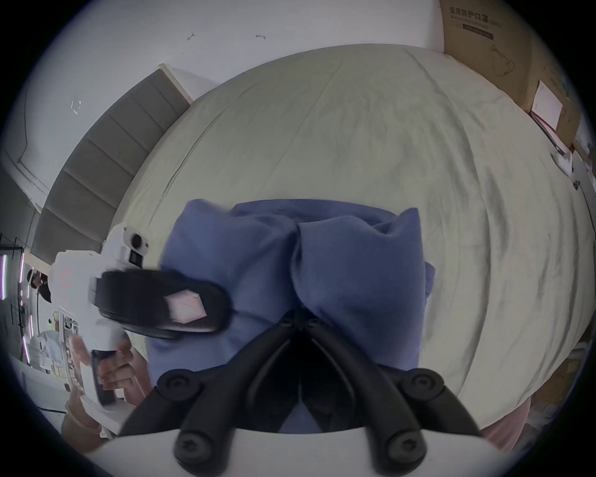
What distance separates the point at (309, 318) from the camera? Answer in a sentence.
The camera sees the point at (309, 318) at a depth of 0.096m.

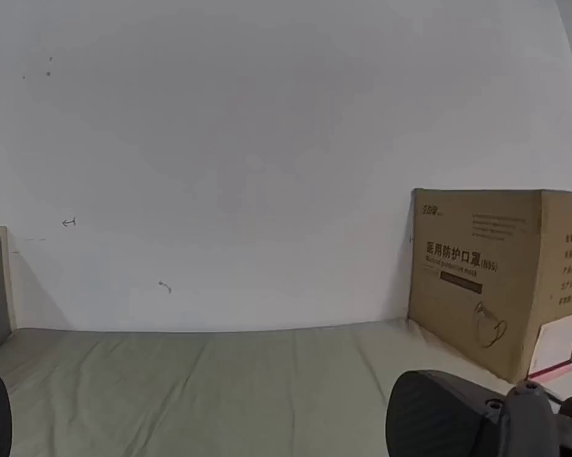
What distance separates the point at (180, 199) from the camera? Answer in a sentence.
The camera sees the point at (180, 199) at a depth of 1.102m.

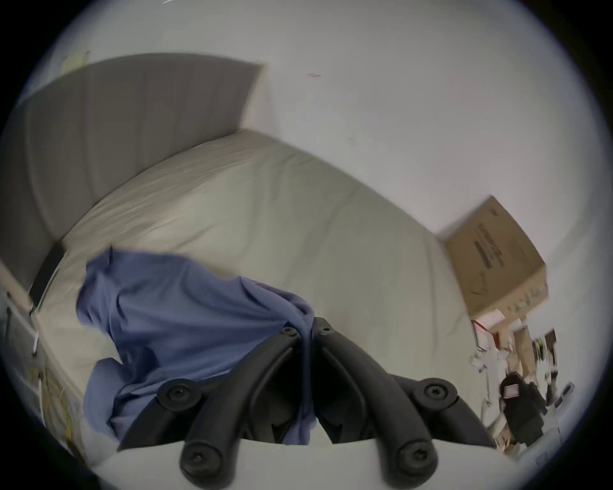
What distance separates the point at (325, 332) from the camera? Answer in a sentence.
The camera sees the point at (325, 332) at a depth of 0.089m.

